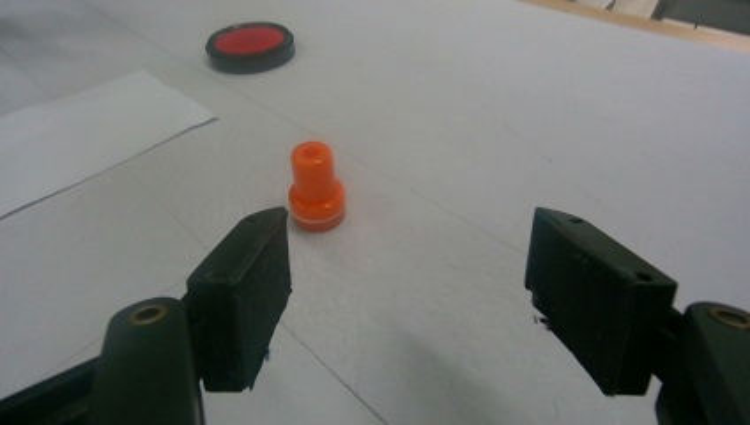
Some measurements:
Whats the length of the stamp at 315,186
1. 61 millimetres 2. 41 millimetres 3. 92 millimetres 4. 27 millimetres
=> 2. 41 millimetres
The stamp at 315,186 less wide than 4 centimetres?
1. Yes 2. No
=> 1. Yes
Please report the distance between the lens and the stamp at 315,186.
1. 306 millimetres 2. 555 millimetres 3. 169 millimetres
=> 3. 169 millimetres
